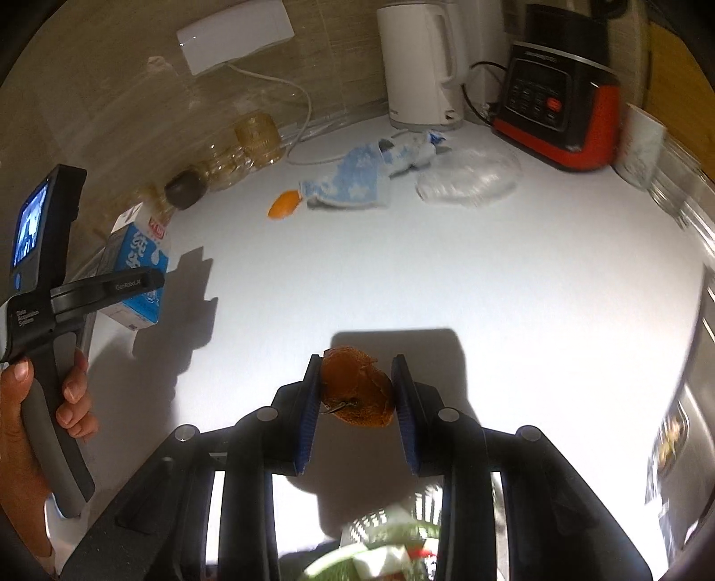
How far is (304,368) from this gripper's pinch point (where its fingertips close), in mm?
86

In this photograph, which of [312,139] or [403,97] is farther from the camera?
[312,139]

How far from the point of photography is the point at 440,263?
0.779 feet

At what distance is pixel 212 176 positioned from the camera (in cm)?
41.7

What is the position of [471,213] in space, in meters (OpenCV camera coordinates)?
(0.124, -0.087, 0.269)

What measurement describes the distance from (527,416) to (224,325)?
266 mm

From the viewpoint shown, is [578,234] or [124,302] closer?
[124,302]

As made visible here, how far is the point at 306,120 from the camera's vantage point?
1.553 ft

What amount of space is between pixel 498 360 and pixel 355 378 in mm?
127

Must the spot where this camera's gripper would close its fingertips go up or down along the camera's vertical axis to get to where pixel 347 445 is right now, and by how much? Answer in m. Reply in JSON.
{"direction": "down", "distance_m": 0.063}

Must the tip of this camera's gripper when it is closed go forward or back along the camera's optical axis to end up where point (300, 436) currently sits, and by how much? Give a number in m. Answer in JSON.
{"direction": "back", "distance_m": 0.060}

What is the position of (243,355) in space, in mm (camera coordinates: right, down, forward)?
(-97, 53, 219)

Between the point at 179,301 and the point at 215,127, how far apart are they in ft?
1.150

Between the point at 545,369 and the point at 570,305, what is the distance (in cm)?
6.8

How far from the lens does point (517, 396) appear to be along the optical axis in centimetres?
15.6

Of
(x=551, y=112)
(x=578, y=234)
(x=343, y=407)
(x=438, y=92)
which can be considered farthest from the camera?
(x=438, y=92)

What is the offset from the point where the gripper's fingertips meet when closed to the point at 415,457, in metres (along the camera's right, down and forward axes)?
(0.015, 0.008, -0.065)

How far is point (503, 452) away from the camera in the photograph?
0.061 meters

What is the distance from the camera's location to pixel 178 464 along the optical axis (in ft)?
0.163

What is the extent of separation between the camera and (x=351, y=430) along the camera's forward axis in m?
0.168

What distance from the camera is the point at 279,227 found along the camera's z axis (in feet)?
1.044

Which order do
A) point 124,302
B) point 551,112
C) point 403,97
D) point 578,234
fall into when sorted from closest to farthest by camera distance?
1. point 124,302
2. point 578,234
3. point 551,112
4. point 403,97

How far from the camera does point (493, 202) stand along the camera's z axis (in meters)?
0.275

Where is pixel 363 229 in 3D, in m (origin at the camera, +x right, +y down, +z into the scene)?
(0.009, -0.067, 0.283)

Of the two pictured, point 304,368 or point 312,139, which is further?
point 312,139

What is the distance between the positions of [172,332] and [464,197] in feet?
1.157

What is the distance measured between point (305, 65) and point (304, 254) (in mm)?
416
